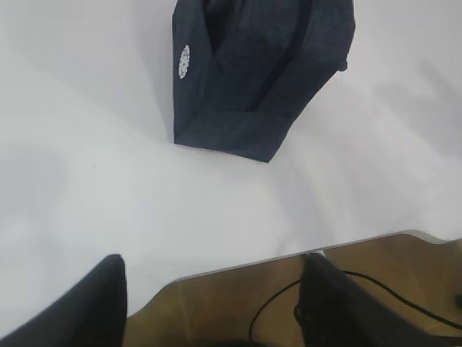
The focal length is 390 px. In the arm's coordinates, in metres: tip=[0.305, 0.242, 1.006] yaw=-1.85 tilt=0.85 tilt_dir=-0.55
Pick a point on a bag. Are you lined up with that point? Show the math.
Bag: at (260, 72)
Spot straight below the gripper: (122, 337)
Offset right in the image ≈ 0.083 m
Offset up in the image ≈ 0.207 m
Image right, in the arm's axes = (cos(yaw), sin(yaw)) = (cos(-1.85), sin(-1.85)) = (-0.276, -0.961)
Image up, in the arm's axes = (-sin(yaw), cos(yaw)) = (0.961, -0.276)
Move = offset right × image right + offset up × image up = 0.083 × (-0.276, -0.961) + 0.207 × (0.961, -0.276) = (0.176, -0.137) m
New position = tip + move = (0.305, 0.242) + (0.176, -0.137) = (0.481, 0.105) m
Length of the move = √(0.176² + (-0.137)²) = 0.223 m
Lined up (within 0.02 m)? 0.223 ≥ 0.02, so no
